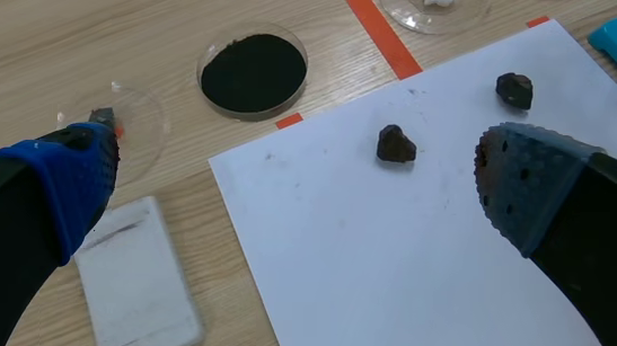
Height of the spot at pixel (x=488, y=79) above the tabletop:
0.0 centimetres
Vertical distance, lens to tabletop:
29.2 centimetres
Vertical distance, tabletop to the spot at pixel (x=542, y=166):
20.9 centimetres
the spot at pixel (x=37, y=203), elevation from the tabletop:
21.6 centimetres
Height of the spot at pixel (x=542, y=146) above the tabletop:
21.1 centimetres
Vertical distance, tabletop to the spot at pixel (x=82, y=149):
20.9 centimetres
